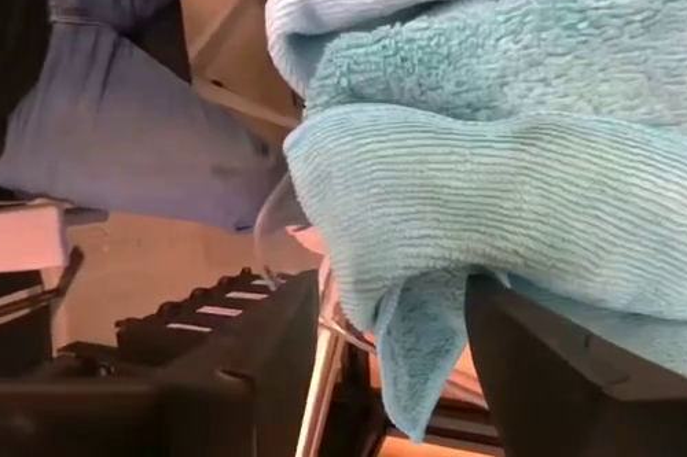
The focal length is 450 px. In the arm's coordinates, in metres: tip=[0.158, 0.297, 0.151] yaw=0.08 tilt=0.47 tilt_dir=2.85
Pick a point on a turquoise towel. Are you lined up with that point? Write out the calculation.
Turquoise towel: at (609, 201)
Going straight down, the gripper lands at: (398, 288)
Offset right in the image ≈ 0.044 m
Offset up in the image ≈ 0.023 m
Image right, in the arm's axes = (cos(yaw), sin(yaw)) = (cos(0.08), sin(0.08)) = (0.997, 0.080)
Image up, in the arm's axes = (-sin(yaw), cos(yaw)) = (-0.080, 0.997)
Move = offset right × image right + offset up × image up = 0.044 × (0.997, 0.080) + 0.023 × (-0.080, 0.997) = (0.042, 0.026) m
New position = tip + move = (0.158, 0.297) + (0.042, 0.026) = (0.200, 0.323) m
Length of the move = √(0.042² + 0.026²) = 0.049 m
Lined up (within 0.02 m)? 0.049 ≥ 0.02, so no
